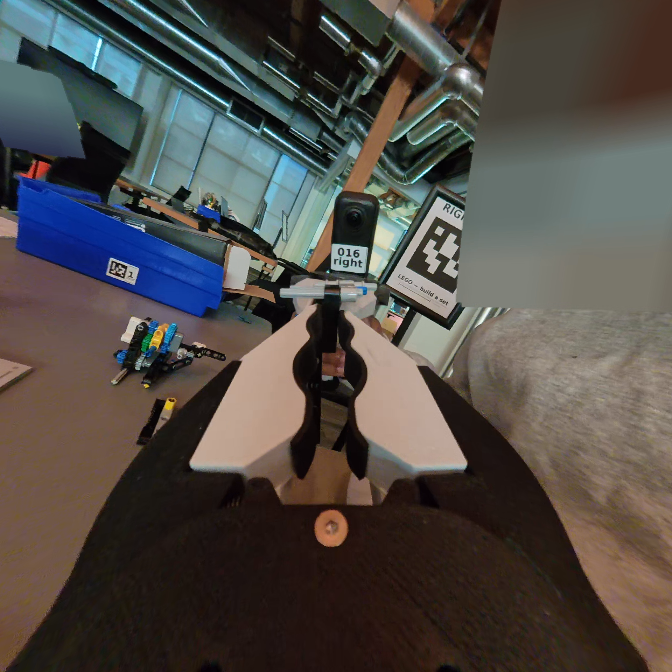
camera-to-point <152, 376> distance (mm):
269
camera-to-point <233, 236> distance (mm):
1610
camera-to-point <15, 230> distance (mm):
475
